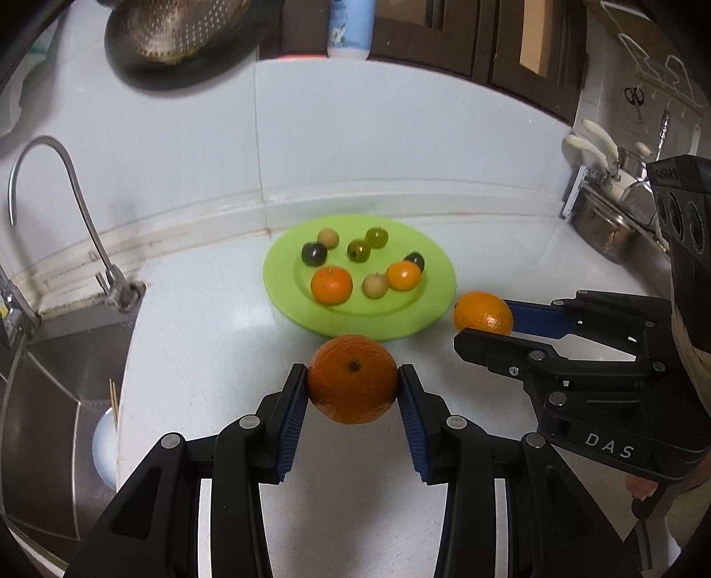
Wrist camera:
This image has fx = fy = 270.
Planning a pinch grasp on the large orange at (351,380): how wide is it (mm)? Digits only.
37

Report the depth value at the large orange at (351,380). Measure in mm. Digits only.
100

